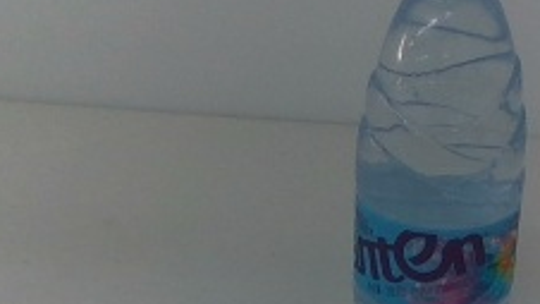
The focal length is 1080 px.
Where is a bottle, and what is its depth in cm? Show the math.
Position in the image: (443, 123)
Opposite edges: (360, 134), (524, 138)
Span in the image = √((524 - 360)² + (138 - 134)²) = 164 px
Real span ≈ 6.2 cm
Depth = focal length × real span / span in the image = 1080 × 6.2 / 164 = 40.8 cm
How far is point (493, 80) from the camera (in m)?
0.391
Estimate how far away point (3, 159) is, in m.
0.580
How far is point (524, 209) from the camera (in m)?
0.557
